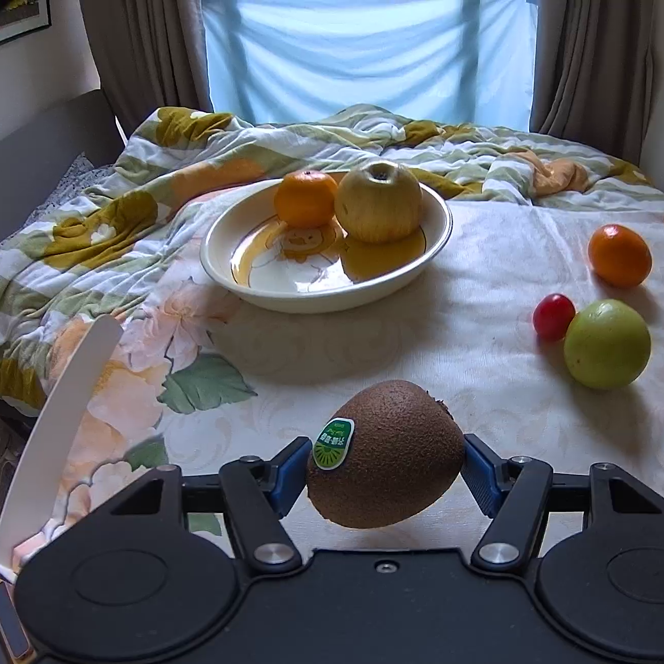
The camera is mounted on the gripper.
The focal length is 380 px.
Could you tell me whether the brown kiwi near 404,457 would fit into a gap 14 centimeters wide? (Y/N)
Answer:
Y
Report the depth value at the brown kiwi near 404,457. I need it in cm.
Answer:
11.7 centimeters
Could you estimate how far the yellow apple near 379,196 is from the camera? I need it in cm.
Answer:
25.9 centimeters
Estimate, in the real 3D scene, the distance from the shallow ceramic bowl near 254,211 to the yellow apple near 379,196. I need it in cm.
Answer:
13.1 centimeters
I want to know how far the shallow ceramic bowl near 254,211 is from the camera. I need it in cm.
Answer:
31.7 centimeters
